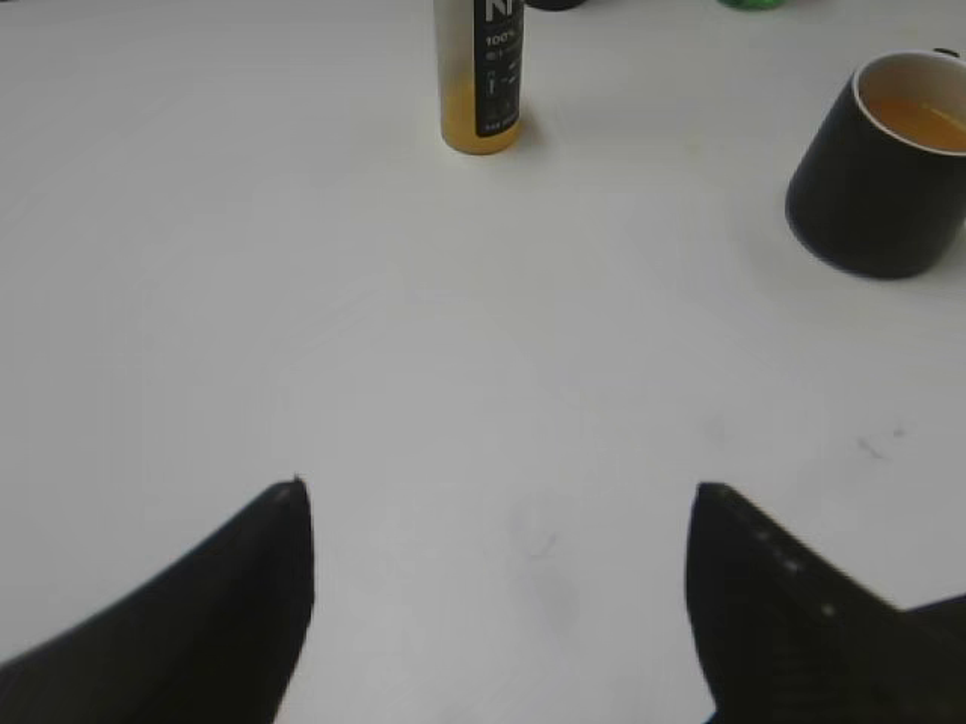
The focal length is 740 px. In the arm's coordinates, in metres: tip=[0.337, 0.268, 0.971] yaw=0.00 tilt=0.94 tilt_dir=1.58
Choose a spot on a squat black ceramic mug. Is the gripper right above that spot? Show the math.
Squat black ceramic mug: at (877, 192)
Going straight down, the gripper lands at: (498, 705)
Gap right in the picture ≈ 0.176 m
Gap up in the picture ≈ 0.211 m
Picture right, in the arm's axes = (cos(yaw), sin(yaw)) = (cos(0.00), sin(0.00)) = (1.000, 0.000)
Picture up, in the arm's axes = (-sin(yaw), cos(yaw)) = (0.000, 1.000)
Move = gap right × picture right + gap up × picture up = 0.176 × (1.000, 0.000) + 0.211 × (0.000, 1.000) = (0.176, 0.211) m
New position = tip + move = (0.337, 0.268) + (0.176, 0.211) = (0.513, 0.479) m
Length of the move = √(0.176² + 0.211²) = 0.275 m
Lined up (within 0.02 m)? 0.275 ≥ 0.02, so no
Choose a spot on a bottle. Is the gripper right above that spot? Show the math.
Bottle: at (488, 113)
Going straight down, the gripper lands at: (498, 705)
Gap right in the picture ≈ -0.005 m
Gap up in the picture ≈ 0.297 m
Picture right, in the arm's axes = (cos(yaw), sin(yaw)) = (cos(0.00), sin(0.00)) = (1.000, 0.000)
Picture up, in the arm's axes = (-sin(yaw), cos(yaw)) = (0.000, 1.000)
Move = gap right × picture right + gap up × picture up = -0.005 × (1.000, 0.000) + 0.297 × (0.000, 1.000) = (-0.005, 0.297) m
New position = tip + move = (0.337, 0.268) + (-0.005, 0.297) = (0.332, 0.565) m
Length of the move = √((-0.005)² + 0.297²) = 0.297 m
Lined up (within 0.02 m)? 0.297 ≥ 0.02, so no
